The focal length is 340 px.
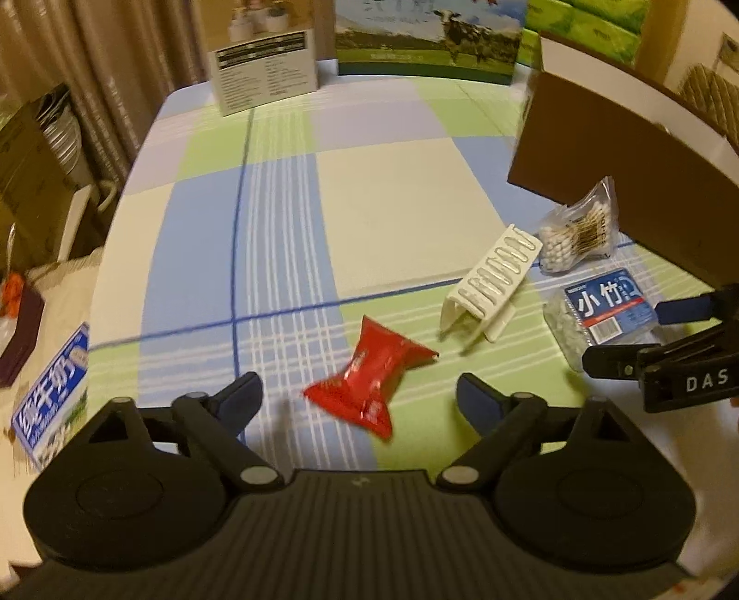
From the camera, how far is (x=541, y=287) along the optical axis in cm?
23.8

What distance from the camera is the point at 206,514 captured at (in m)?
0.05

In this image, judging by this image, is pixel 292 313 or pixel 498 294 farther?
pixel 292 313

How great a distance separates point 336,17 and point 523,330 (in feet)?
1.46

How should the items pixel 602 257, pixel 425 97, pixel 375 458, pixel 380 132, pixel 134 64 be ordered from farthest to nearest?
pixel 134 64 → pixel 425 97 → pixel 380 132 → pixel 602 257 → pixel 375 458

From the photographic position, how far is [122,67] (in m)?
0.85

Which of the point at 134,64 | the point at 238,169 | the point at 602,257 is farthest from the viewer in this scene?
the point at 134,64

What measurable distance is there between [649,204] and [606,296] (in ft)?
0.42

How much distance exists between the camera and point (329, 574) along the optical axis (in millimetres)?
38

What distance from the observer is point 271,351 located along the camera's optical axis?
211mm

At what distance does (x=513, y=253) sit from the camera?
7.98 inches

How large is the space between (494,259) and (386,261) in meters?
0.08

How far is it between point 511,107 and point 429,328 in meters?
0.37

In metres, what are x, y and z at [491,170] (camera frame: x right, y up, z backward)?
(0.128, 0.123, -0.309)

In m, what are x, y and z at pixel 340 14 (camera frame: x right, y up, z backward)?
(-0.029, 0.375, -0.346)

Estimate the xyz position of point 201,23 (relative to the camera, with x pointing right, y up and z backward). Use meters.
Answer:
(-0.176, 0.299, -0.259)

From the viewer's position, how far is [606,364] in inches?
6.07

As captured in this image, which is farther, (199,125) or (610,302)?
(199,125)

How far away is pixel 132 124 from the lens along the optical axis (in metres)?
1.04

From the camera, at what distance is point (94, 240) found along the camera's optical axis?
94.1 cm

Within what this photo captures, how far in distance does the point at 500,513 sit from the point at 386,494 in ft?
0.07

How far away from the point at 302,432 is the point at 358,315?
84 mm

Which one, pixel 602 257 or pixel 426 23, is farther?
pixel 426 23
